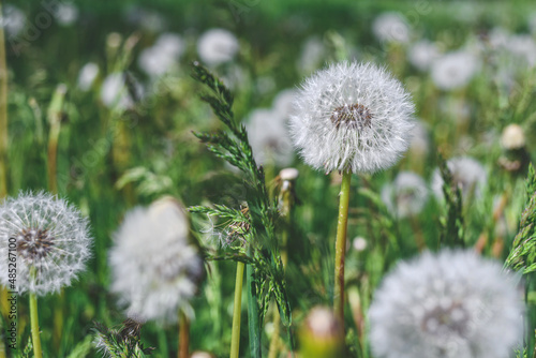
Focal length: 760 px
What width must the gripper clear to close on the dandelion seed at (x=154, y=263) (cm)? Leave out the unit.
4.0
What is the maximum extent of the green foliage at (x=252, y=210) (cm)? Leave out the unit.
10.2
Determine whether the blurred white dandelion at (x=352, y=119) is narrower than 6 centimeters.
Yes
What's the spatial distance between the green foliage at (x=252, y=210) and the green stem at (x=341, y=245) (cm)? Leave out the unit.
3.6
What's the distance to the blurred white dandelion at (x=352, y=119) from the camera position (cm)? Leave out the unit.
29.6
